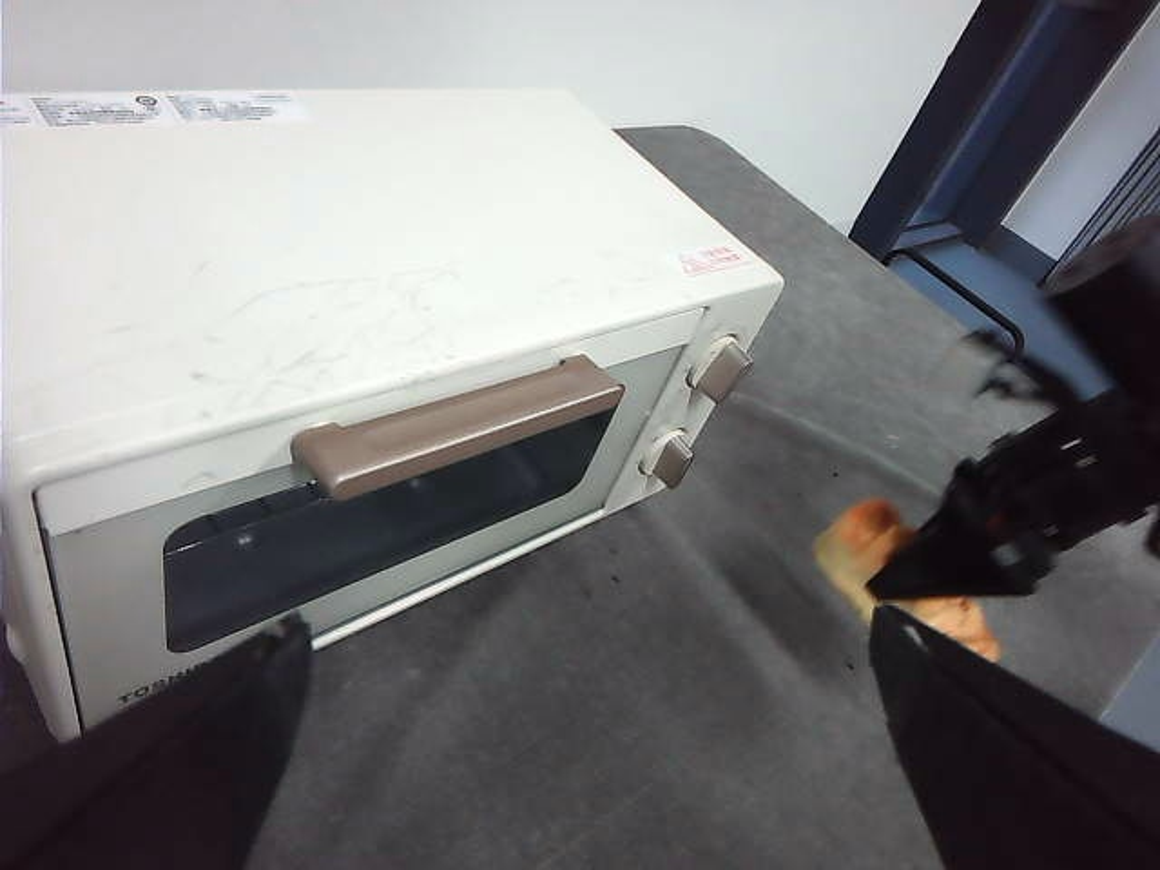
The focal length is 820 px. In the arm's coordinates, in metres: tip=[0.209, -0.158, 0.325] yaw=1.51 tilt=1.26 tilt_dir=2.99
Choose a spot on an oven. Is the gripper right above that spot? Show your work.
Oven: at (327, 272)
Going straight down, the gripper lands: below the picture
Offset right in the picture ≈ -0.086 m
Offset up in the picture ≈ 0.213 m
Picture right, in the arm's axes = (cos(yaw), sin(yaw)) = (cos(1.51), sin(1.51)) = (0.061, 0.998)
Picture up, in the arm's axes = (-sin(yaw), cos(yaw)) = (-0.998, 0.061)
Move = offset right × picture right + offset up × picture up = -0.086 × (0.061, 0.998) + 0.213 × (-0.998, 0.061) = (-0.218, -0.073) m
Target = tip + move = (0.209, -0.158) + (-0.218, -0.073) = (-0.009, -0.231) m
Length of the move = √((-0.218)² + (-0.073)²) = 0.230 m
Lined up (within 0.02 m)? 0.230 ≥ 0.02, so no
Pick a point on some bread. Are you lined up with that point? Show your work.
Bread: at (861, 546)
Going straight down, the gripper lands: below the picture
Offset right in the picture ≈ 0.202 m
Offset up in the picture ≈ 0.235 m
Picture right, in the arm's axes = (cos(yaw), sin(yaw)) = (cos(1.51), sin(1.51)) = (0.061, 0.998)
Picture up, in the arm's axes = (-sin(yaw), cos(yaw)) = (-0.998, 0.061)
Move = offset right × picture right + offset up × picture up = 0.202 × (0.061, 0.998) + 0.235 × (-0.998, 0.061) = (-0.222, 0.216) m
Target = tip + move = (0.209, -0.158) + (-0.222, 0.216) = (-0.013, 0.058) m
Length of the move = √((-0.222)² + 0.216²) = 0.310 m
Lined up (within 0.02 m)? 0.310 ≥ 0.02, so no
